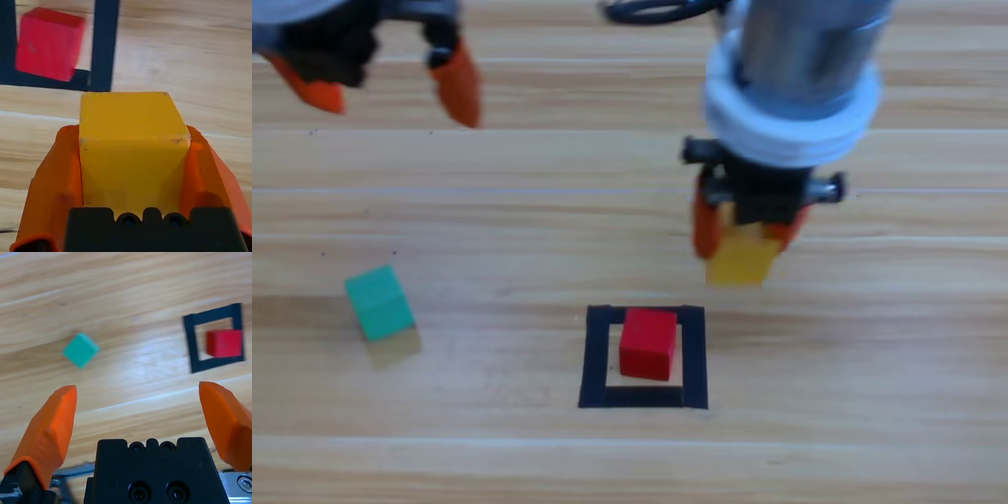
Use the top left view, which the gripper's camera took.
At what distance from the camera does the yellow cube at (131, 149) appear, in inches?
4.7 inches

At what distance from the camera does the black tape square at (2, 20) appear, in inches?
10.3 inches

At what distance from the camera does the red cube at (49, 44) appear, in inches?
8.9 inches

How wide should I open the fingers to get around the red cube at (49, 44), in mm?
43 millimetres

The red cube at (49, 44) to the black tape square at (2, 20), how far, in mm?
64 millimetres

